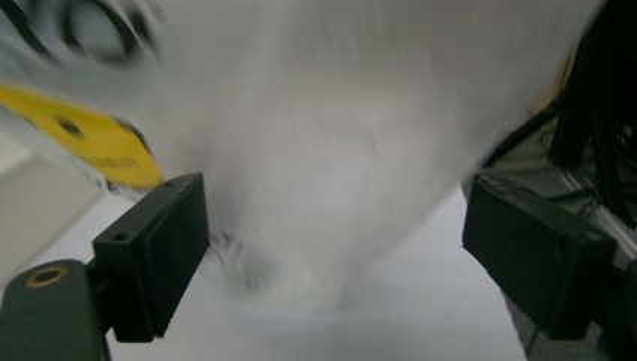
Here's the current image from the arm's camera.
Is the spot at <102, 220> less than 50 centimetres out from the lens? yes
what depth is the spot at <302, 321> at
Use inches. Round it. 8 inches
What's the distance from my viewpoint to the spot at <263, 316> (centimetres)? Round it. 20 centimetres
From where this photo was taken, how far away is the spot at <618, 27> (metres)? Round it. 0.97 metres
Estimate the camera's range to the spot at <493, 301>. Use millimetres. 176 millimetres
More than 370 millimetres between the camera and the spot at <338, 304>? no
